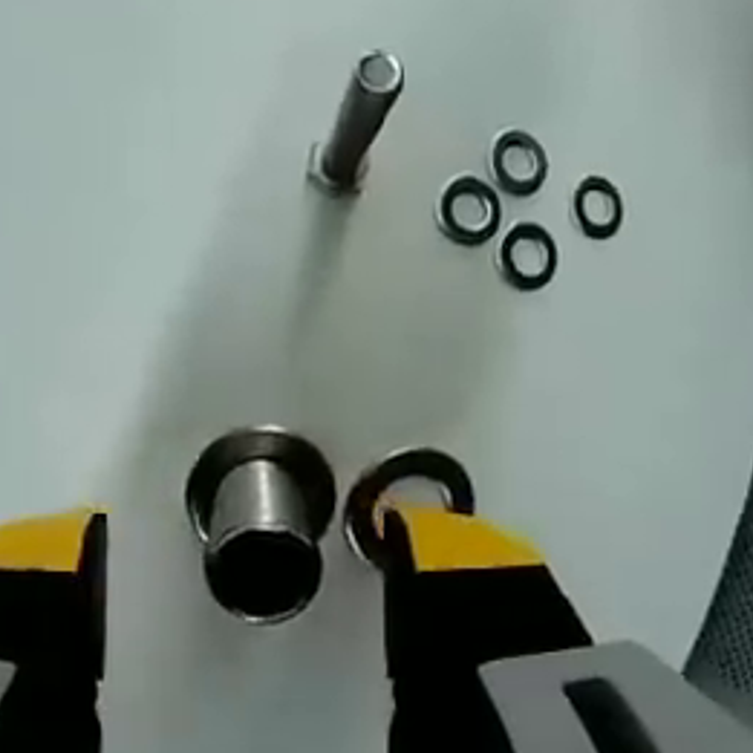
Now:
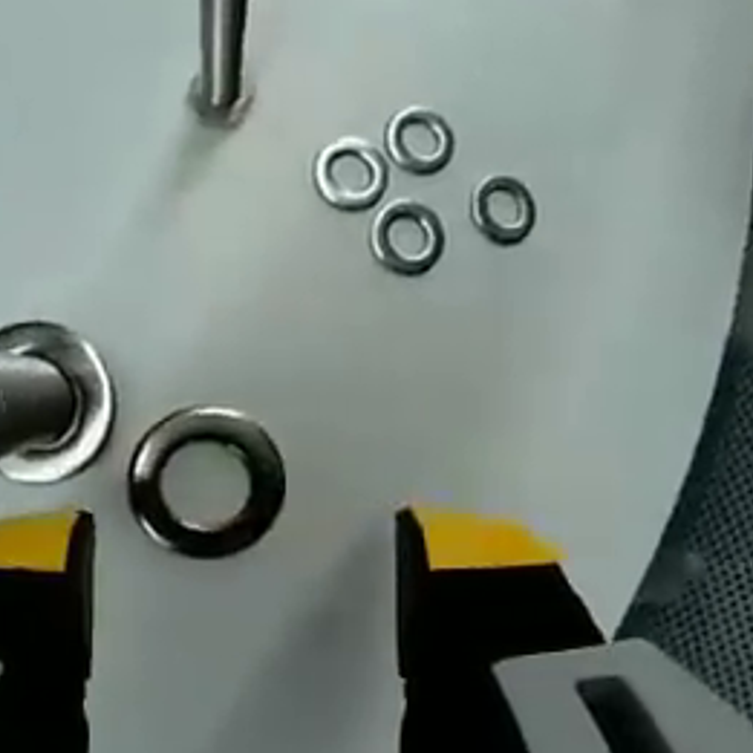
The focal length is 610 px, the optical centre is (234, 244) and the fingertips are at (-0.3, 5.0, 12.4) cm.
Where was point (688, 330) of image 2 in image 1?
[752, 273]
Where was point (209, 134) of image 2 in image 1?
[337, 204]
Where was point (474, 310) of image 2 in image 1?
[592, 307]
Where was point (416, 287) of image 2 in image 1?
[543, 298]
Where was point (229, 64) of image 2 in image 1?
[360, 149]
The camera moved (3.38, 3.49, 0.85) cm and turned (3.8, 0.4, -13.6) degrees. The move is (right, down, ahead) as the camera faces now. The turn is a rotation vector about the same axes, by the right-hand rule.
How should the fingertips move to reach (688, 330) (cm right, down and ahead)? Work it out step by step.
Match in image 1: (752, 273)
Lens distortion: too large to triangulate
Estimated depth ≈ 14.8 cm
Right of the camera ≈ 13.9 cm
Down from the camera ≈ 2.6 cm
Offset = (right, down, depth) - fingertips = (13.9, 2.6, 14.8) - (-0.3, 5.0, 12.4) = (14.2, -2.4, 2.4) cm
Would the fingertips close on that exact spot? no
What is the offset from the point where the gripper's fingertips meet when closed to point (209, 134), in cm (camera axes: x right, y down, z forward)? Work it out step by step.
Match in image 1: (337, 204)
Lens distortion: small
Corrected for the turn = (337, 204) rotated by (-3.8, -0.4, 13.6) degrees = (334, 269)
Parallax in y = 269 - 134 = 135 px
Pixels from centre = 269 - 244 = 25 px
Depth = (focal length × move down - pixels from centre × move ahead) / parallax = (610 × 3.49 - 25 × 0.85) / 135 = (2128.9 - 21.25) / 135 = 2107.65 / 135 = 15.6 cm
Right of the camera = (x - centre x) × depth / focal length = (209 - 234) × 15.6 / 610 = -0.6 cm
Down from the camera = (y - centre y) × depth / focal length = (134 - 244) × 15.6 / 610 = -2.8 cm
Offset = (right, down, depth) - fingertips = (-0.6, -2.8, 15.6) - (-0.3, 5.0, 12.4) = (-0.3, -7.8, 3.2) cm
Would the fingertips close on that exact spot? no
